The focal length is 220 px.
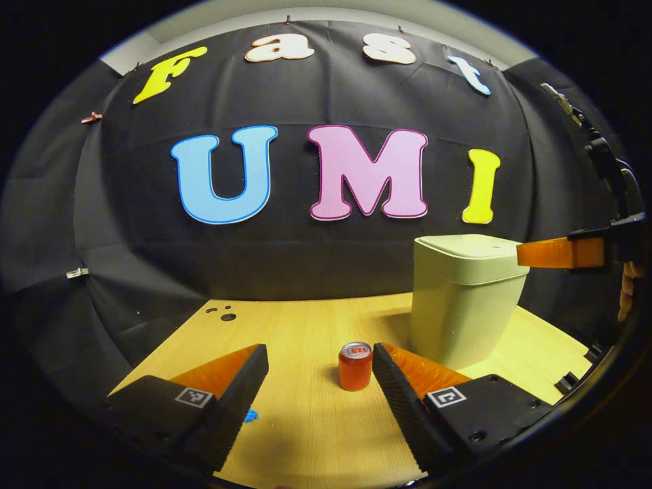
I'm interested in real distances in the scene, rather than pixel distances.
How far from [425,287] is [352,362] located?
0.216 meters

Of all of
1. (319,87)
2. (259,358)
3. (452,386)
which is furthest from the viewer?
(319,87)

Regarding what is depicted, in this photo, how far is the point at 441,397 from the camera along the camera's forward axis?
6.1cm

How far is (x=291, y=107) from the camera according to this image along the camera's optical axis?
50.5 centimetres

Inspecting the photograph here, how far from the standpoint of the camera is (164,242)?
0.582 meters

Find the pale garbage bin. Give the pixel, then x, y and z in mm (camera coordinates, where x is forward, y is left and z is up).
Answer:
(462, 309), at (279, -217, -113)

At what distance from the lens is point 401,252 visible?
2.180ft

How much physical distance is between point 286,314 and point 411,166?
644 millimetres

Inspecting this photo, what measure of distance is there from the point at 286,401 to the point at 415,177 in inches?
27.99

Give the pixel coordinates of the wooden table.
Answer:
(301, 319)

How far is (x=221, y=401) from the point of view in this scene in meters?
0.065

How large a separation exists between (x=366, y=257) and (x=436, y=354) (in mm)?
396

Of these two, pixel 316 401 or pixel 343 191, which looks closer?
pixel 316 401

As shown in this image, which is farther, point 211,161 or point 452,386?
point 211,161

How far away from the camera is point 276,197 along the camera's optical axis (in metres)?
0.581

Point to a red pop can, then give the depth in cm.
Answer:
(354, 367), 30.5 cm

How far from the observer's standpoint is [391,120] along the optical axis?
1.755ft

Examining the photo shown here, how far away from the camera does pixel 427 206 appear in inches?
24.17

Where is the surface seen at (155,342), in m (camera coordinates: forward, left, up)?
(0.567, 0.662, -0.431)

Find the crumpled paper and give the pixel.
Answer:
[250,416]

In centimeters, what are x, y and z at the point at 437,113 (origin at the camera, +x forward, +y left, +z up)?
(52.9, -37.9, 50.0)
